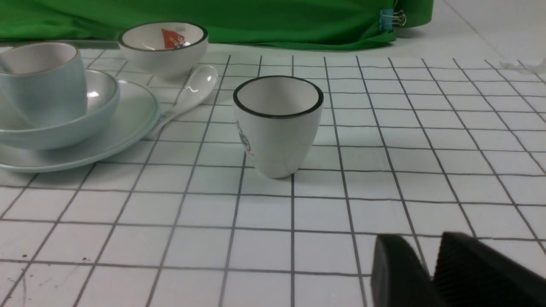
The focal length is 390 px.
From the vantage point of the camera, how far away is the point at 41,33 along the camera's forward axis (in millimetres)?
605

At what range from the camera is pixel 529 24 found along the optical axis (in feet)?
2.31

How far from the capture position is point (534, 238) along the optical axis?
0.30 metres

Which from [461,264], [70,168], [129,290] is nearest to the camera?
[461,264]

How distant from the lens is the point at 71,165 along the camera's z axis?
0.34 meters

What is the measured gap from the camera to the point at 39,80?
0.33 metres

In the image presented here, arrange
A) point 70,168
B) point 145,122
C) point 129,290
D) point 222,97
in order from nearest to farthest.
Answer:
1. point 129,290
2. point 70,168
3. point 145,122
4. point 222,97

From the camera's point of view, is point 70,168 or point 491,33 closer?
point 70,168

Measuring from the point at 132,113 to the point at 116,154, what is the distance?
0.191 ft

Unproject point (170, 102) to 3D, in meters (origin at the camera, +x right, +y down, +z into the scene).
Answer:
(-0.133, -0.071, 0.467)

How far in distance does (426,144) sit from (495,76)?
0.703 feet

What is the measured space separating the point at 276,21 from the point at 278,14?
0.01m

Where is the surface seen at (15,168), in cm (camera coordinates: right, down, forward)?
(-22.9, 0.7, 33.6)

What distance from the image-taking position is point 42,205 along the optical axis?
1.068ft

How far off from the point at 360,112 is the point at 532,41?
1.291ft

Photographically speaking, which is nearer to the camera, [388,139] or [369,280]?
[369,280]

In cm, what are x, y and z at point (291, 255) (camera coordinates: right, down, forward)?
(0.8, 7.1, 28.8)

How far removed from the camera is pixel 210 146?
0.40 m

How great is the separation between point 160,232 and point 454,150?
293 millimetres

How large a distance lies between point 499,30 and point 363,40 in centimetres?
26.7

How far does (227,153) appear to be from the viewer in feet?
1.27

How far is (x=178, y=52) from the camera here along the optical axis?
0.46 metres

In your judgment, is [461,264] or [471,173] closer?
[461,264]
